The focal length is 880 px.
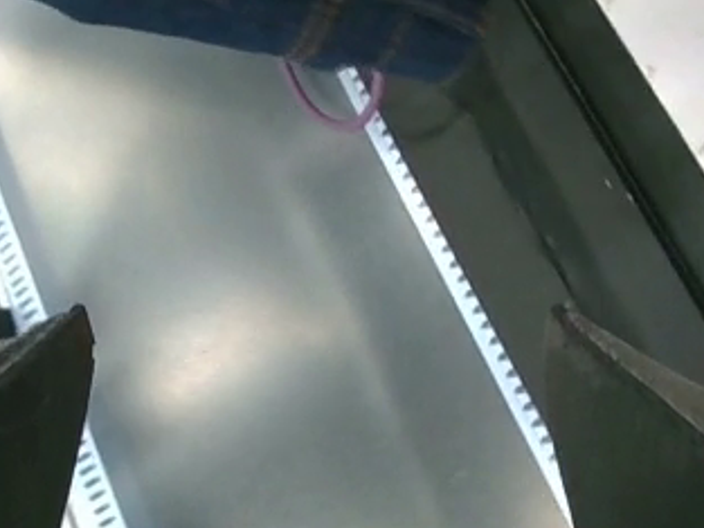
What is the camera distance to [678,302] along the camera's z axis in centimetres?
50.0

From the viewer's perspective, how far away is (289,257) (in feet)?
2.04

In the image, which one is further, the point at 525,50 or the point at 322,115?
the point at 322,115

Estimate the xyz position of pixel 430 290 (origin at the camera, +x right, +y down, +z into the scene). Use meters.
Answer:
(0.050, 0.017, 0.571)

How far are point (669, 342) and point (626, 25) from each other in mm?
184

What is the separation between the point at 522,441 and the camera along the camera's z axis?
1.785 feet

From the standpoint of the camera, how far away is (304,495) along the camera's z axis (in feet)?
2.04

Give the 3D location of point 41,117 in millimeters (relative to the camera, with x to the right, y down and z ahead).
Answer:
(-268, -126, 743)

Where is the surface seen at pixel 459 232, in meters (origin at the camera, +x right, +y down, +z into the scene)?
(0.068, -0.020, 0.560)

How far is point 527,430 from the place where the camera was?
54.3 centimetres

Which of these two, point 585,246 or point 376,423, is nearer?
point 585,246

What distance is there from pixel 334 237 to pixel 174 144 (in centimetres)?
16.0

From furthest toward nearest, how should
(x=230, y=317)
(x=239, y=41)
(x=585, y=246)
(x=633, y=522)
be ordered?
(x=230, y=317), (x=585, y=246), (x=239, y=41), (x=633, y=522)

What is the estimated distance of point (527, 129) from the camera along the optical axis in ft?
1.76

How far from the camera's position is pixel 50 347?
0.414 feet

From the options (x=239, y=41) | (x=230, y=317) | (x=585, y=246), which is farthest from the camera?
(x=230, y=317)

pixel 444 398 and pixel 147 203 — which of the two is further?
pixel 147 203

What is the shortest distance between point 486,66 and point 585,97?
0.210 feet

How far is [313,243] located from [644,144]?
0.747 feet

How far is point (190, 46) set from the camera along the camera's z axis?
0.66 m

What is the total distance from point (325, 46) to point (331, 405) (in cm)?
35.3

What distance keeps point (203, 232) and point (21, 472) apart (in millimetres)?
552

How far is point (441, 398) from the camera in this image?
56.9 centimetres
